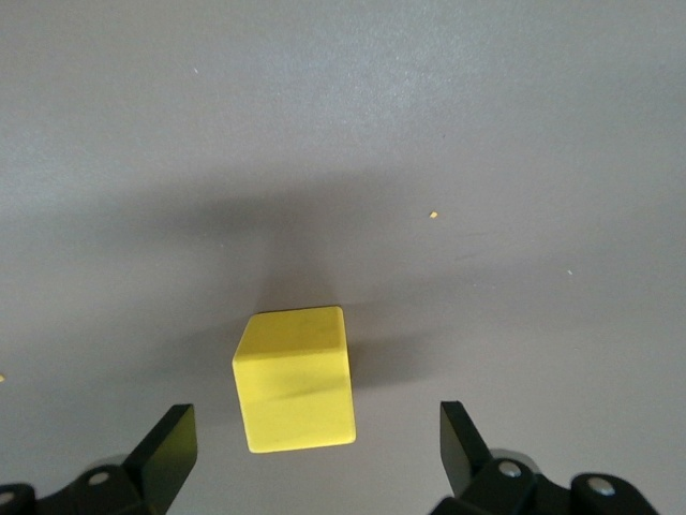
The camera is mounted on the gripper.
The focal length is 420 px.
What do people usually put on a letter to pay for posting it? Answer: a postage stamp
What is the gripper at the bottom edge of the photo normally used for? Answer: It is used for grasping and holding objects.
At what distance from the camera does the block at (295,378) appear, in cm? Reply in plain English. Answer: The block at (295,378) sits about 18.6 cm away.
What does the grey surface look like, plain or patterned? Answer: plain with a few specks
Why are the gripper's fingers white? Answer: The gripper's fingers aren't white; they are black.
